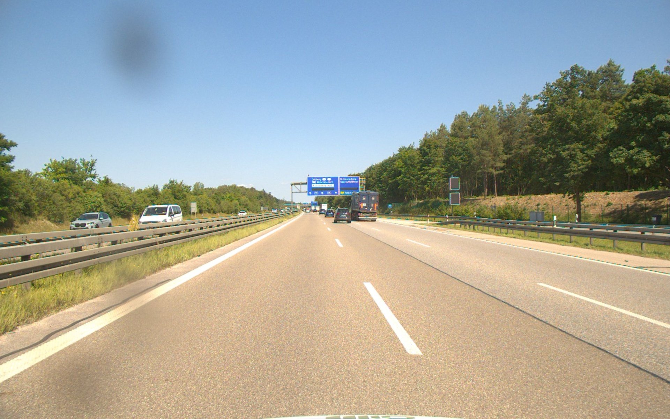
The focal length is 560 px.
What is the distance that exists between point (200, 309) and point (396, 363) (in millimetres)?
3968

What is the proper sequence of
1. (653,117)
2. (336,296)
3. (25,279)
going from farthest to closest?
(653,117) > (336,296) > (25,279)

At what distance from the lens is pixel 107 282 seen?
410 inches

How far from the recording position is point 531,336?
7.00 meters

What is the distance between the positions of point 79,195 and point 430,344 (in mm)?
80165

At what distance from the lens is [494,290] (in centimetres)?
1084

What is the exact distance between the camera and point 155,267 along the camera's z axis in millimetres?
13403

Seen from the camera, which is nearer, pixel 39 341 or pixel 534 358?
pixel 534 358

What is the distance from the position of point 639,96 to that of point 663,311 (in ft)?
164

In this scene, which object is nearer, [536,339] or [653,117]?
[536,339]

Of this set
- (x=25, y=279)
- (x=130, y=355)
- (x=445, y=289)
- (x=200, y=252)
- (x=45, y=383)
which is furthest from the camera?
(x=200, y=252)

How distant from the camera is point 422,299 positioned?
961 centimetres

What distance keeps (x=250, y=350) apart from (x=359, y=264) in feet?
31.6

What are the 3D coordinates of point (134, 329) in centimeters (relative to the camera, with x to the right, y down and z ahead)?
(-258, 148, 706)

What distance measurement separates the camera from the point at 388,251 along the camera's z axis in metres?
20.2

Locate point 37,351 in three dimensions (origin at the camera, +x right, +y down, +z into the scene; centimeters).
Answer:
(-320, 147, 596)

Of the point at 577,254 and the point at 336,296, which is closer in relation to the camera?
the point at 336,296

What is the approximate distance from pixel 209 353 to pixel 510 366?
3061 millimetres

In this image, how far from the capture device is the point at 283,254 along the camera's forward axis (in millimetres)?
18919

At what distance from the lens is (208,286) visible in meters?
10.8

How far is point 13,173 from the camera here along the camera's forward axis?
198ft

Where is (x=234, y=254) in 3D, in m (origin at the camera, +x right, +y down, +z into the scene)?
(-3.48, 1.51, 18.48)

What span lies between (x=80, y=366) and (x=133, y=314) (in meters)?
2.76
